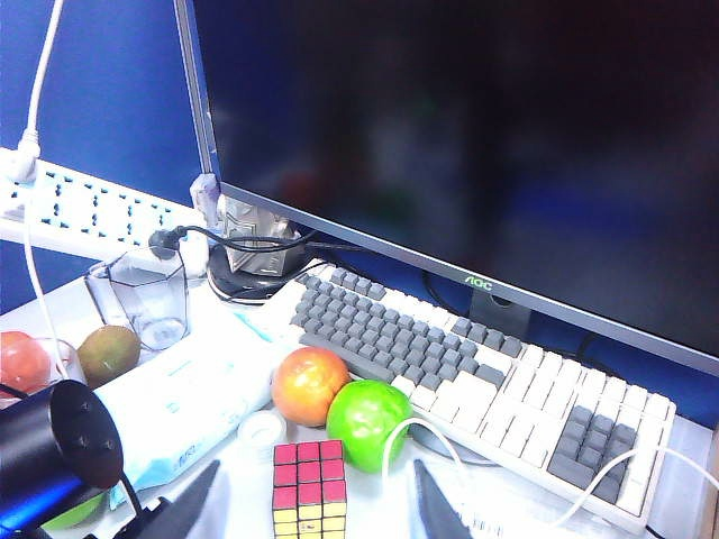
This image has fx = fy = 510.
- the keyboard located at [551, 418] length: 40.1 centimeters
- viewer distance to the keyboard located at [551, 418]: 48.1 centimeters
